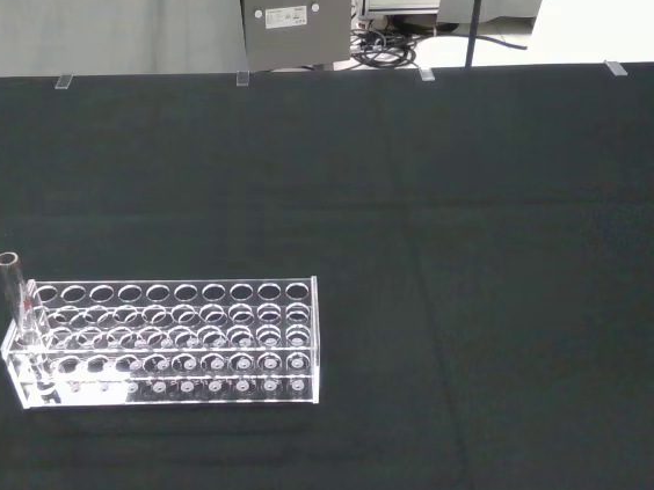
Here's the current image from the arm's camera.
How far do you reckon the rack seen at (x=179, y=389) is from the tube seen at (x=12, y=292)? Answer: 162 mm
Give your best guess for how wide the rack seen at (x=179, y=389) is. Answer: 104 mm
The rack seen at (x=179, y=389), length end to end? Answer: 251 mm
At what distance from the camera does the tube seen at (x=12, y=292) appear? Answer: 540 mm
